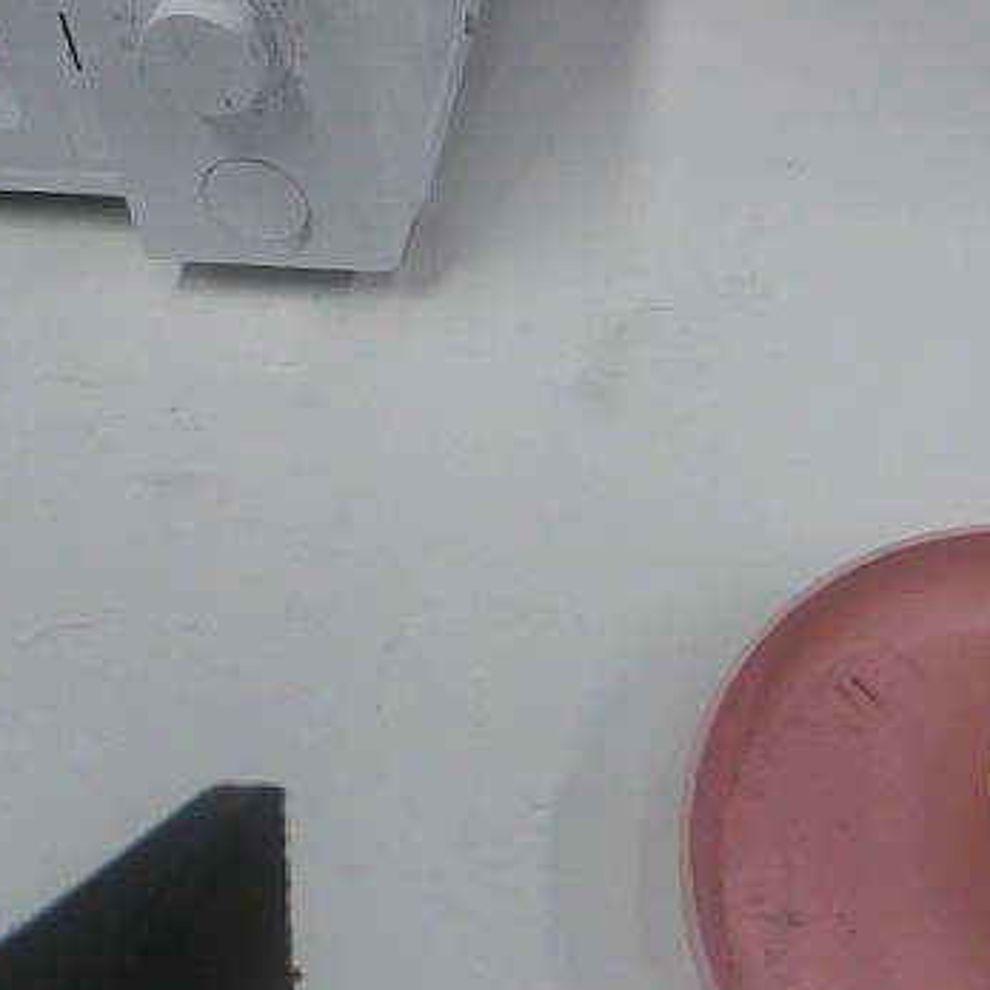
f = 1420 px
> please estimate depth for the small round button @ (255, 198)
49.7 cm
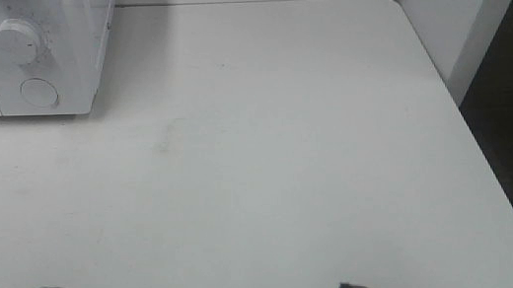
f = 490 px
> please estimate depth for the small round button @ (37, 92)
49.3 cm
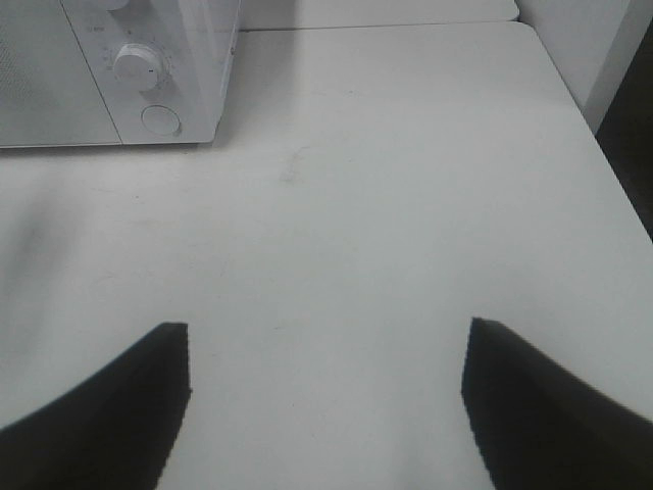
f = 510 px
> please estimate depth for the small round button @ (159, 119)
49.3 cm
